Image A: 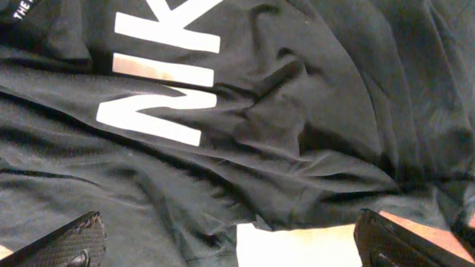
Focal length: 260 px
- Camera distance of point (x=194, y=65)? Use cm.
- 22.6 centimeters
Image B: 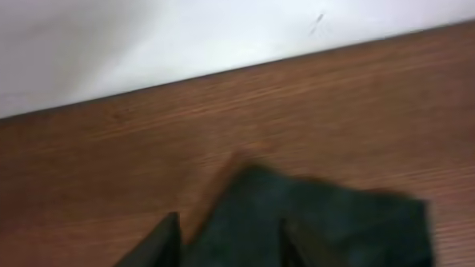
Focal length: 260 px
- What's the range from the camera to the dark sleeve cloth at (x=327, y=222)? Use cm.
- 14.6 centimeters
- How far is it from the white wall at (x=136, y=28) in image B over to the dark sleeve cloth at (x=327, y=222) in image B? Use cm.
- 15.7 centimeters
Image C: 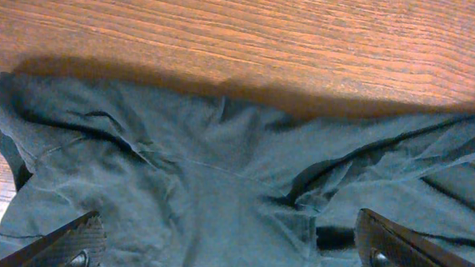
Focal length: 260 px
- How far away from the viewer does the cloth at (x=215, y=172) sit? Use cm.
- 22.2 centimeters
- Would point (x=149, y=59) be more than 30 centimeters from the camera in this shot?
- no
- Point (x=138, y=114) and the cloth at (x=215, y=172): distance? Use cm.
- 8.0 centimeters
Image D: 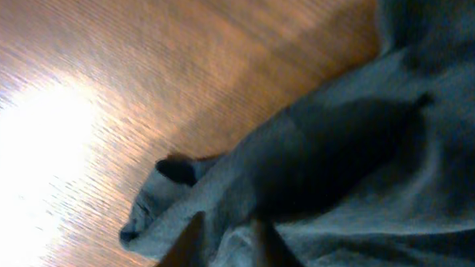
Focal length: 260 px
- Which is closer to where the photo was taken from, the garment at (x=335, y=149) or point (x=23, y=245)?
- the garment at (x=335, y=149)
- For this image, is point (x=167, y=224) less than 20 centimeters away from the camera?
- yes
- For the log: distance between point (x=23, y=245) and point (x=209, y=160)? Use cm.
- 13.2 centimeters
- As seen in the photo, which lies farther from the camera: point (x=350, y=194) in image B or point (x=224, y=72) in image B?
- point (x=224, y=72) in image B
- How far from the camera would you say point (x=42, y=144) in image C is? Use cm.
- 18.7 centimeters
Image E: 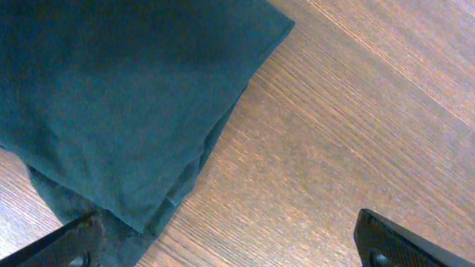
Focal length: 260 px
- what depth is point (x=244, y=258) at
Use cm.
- 22.0 centimeters
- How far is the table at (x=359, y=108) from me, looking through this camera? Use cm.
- 26.0 centimeters
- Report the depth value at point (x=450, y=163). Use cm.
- 27.0 centimeters
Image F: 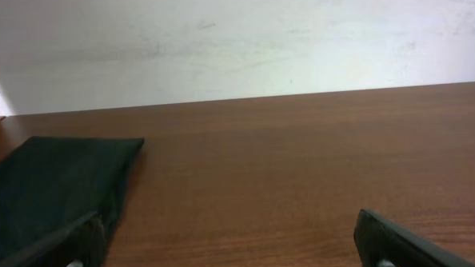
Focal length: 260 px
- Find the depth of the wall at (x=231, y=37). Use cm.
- 55.9 centimeters
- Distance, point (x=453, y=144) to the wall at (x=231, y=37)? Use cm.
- 44.6 centimeters
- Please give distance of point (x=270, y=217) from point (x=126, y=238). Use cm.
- 17.0 centimeters
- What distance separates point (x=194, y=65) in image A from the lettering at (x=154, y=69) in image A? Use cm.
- 3.4 centimeters
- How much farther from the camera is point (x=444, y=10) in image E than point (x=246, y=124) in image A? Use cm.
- 4.4 centimeters
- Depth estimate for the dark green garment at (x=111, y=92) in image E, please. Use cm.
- 20.9 centimeters
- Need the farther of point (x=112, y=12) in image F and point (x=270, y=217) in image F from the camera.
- point (x=112, y=12) in image F
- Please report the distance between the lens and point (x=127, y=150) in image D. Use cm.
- 13.2 centimeters
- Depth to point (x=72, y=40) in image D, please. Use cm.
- 11.6 centimeters
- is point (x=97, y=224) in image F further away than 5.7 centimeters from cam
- yes
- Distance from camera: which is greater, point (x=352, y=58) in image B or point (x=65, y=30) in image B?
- point (x=352, y=58) in image B
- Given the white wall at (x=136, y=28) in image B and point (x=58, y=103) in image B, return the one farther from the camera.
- point (x=58, y=103) in image B
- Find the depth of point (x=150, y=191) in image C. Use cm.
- 22.7 centimeters
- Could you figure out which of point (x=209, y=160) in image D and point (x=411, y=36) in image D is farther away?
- point (x=209, y=160) in image D
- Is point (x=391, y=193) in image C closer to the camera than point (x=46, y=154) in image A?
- no
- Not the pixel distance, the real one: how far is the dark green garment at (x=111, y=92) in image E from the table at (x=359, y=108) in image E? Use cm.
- 23.0 centimeters
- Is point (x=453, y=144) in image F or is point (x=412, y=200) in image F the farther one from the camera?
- point (x=453, y=144) in image F
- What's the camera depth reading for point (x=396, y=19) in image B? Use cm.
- 17.0 centimeters
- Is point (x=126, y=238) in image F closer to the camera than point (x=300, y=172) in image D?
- no
